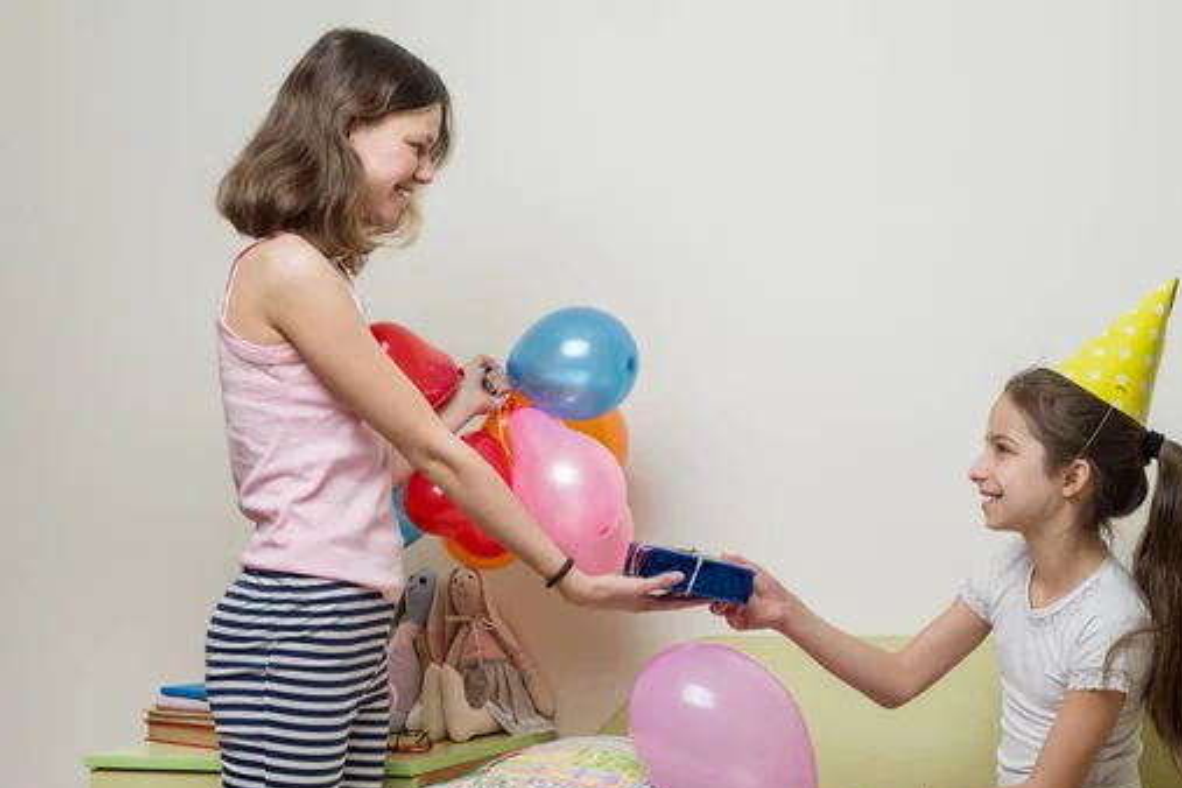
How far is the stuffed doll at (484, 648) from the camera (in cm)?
233.2
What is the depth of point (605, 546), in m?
1.917
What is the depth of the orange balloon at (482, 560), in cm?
211.1
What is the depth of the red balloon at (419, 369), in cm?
193.6
